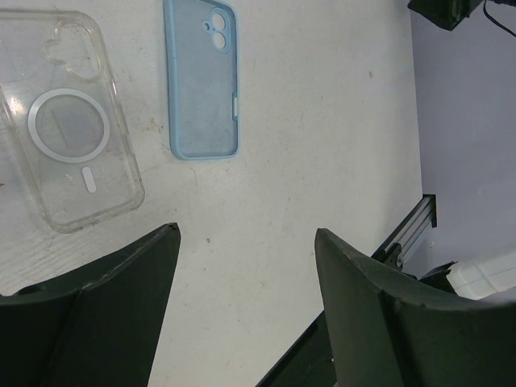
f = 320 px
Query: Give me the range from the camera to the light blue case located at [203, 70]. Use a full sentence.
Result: Measured from the camera, the light blue case located at [203, 70] is 30.6 cm away.
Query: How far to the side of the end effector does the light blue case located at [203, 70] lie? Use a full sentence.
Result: Compared with the fingertips, the light blue case located at [203, 70] sits off to the side by 4.9 cm left.
